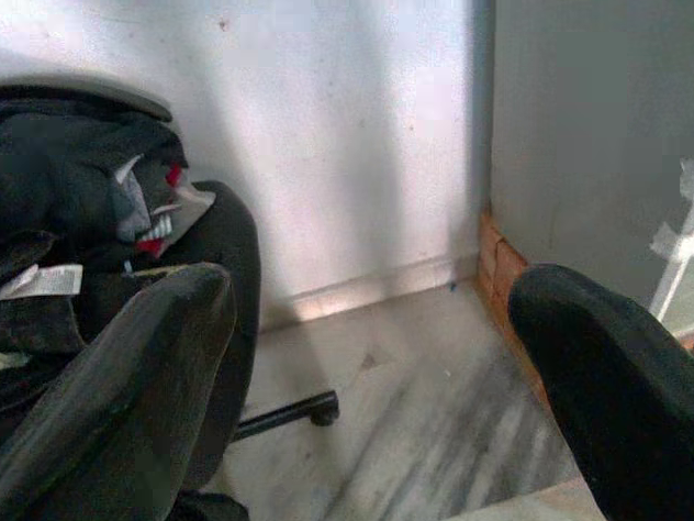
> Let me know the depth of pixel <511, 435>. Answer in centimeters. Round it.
approximately 79 centimeters
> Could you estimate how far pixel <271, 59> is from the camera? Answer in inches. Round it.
approximately 27 inches
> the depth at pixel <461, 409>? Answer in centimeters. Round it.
approximately 84 centimeters
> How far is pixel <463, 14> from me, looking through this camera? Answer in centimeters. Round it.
approximately 70 centimeters
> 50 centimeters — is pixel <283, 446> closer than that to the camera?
no
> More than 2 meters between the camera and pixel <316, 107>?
no
